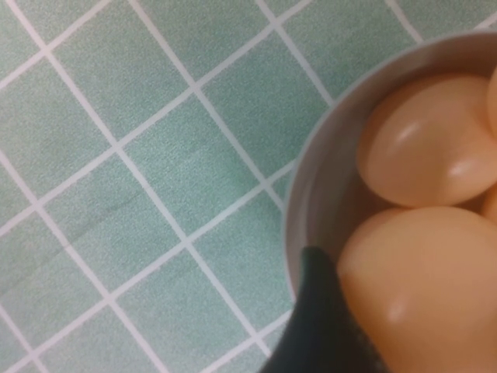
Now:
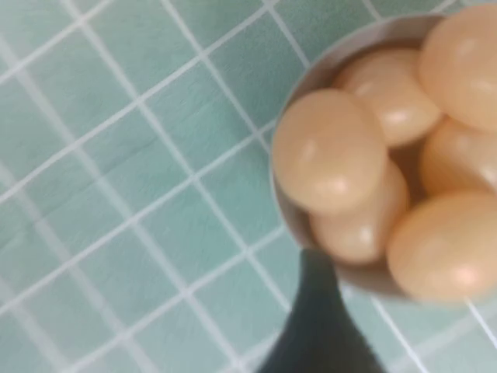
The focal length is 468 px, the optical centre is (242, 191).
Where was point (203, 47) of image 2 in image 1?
[196, 78]
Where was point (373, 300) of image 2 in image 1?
out of view
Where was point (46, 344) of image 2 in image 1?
out of view
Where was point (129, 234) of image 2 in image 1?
[106, 316]
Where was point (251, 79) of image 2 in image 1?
[256, 116]
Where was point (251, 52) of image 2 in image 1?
[256, 82]
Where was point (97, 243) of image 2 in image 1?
[66, 328]
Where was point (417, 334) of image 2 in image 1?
out of view
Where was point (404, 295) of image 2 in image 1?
out of view
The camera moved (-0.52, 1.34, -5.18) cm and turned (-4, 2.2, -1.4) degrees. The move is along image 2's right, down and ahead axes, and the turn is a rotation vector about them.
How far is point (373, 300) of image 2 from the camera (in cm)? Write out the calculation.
Match in image 1: out of view, so can't triangulate
Estimated depth ≈ 24.4 cm
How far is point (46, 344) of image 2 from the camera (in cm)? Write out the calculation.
Match in image 1: out of view, so can't triangulate
Estimated depth ≈ 25.3 cm
